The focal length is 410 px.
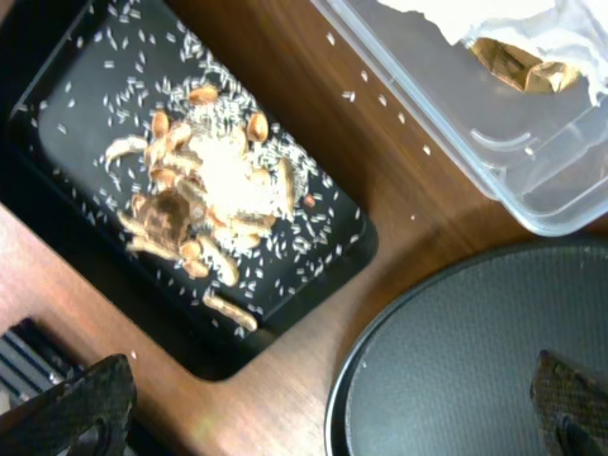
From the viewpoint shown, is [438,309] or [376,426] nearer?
[438,309]

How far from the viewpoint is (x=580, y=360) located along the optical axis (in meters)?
0.30

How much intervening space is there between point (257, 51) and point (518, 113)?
182 mm

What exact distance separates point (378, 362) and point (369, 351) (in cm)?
1.3

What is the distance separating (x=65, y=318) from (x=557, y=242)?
1.356 feet

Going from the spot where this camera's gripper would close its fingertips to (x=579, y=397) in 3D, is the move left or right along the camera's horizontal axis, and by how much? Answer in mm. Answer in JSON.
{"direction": "right", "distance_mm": 45}

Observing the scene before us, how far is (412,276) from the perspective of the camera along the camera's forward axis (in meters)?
0.31

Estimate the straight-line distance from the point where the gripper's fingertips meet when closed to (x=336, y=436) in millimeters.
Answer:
302

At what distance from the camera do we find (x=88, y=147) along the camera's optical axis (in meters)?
0.33

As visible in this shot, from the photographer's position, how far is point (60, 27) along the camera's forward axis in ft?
0.99

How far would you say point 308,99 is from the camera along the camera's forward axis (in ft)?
0.95

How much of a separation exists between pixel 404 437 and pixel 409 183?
8.89 inches

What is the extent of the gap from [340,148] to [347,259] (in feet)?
0.27

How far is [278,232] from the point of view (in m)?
0.32

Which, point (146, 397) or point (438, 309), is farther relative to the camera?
point (146, 397)

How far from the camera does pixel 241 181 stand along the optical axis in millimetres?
310

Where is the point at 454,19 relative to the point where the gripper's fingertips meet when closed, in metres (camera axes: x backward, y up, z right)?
(-0.123, 0.148, 0.075)

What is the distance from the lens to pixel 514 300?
300mm

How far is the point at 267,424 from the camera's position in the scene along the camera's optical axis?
0.38 meters

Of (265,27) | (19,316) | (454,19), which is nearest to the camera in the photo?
(454,19)

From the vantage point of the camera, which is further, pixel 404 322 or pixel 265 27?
pixel 404 322

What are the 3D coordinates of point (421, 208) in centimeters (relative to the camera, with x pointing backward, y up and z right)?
(-29.7, 1.4, 8.6)

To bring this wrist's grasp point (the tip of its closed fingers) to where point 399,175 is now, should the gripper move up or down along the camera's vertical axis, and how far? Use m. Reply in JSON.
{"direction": "up", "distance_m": 0.072}

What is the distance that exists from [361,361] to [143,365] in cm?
19.7

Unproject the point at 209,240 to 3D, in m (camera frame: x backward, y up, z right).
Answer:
(-0.327, -0.009, -0.073)

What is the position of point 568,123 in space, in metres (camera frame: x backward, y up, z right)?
(-0.257, 0.069, 0.174)

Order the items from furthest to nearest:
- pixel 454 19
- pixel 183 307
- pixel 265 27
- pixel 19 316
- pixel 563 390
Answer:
pixel 19 316
pixel 183 307
pixel 265 27
pixel 454 19
pixel 563 390
